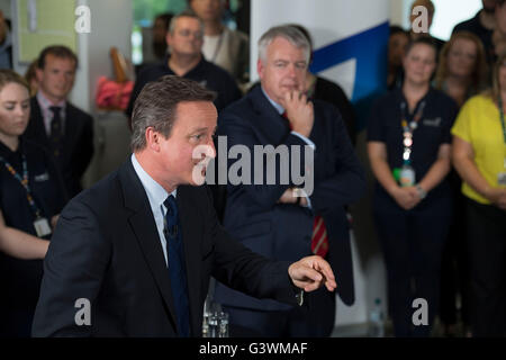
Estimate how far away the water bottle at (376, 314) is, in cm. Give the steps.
Edge pixels: (377, 297), (377, 336)
Actual size ≈ 22.2 cm
Size in pixels = 336 − 297 = 39 px
Focal length ≈ 730 px
Distance from the camera = focal length × actual size ÷ size in pixels = 730 × 22.2 ÷ 39 = 415.5 cm
